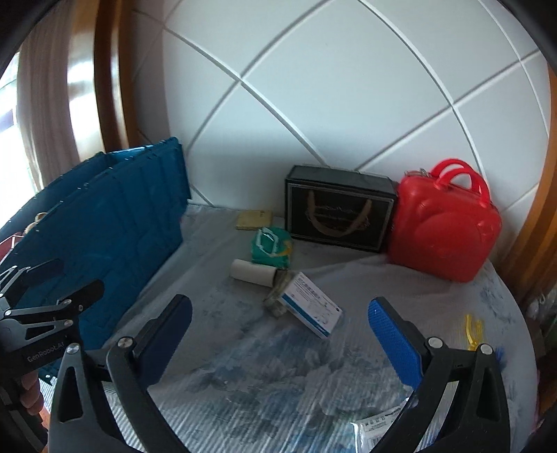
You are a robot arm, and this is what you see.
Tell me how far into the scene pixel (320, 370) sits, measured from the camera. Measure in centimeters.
31.4cm.
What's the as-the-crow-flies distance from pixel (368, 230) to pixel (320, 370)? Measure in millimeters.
352mm.
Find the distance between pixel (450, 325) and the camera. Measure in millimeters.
340mm.
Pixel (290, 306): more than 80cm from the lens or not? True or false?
False.
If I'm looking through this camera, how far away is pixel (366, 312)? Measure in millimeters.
403mm.
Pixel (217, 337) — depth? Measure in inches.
14.5in.
